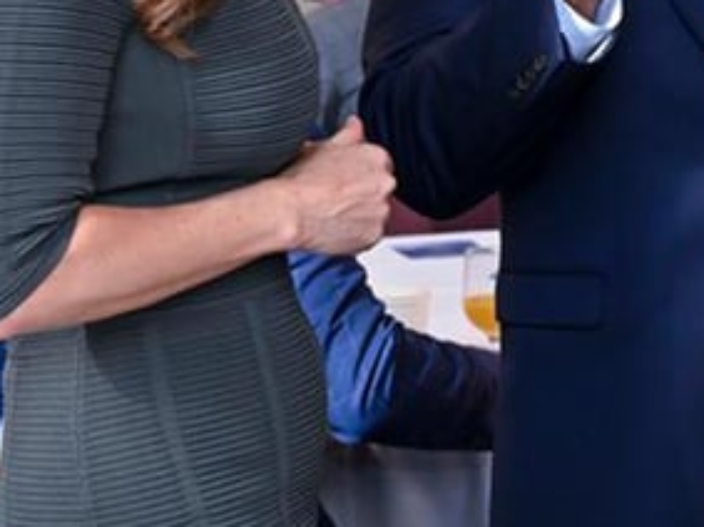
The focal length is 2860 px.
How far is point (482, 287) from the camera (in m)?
4.078
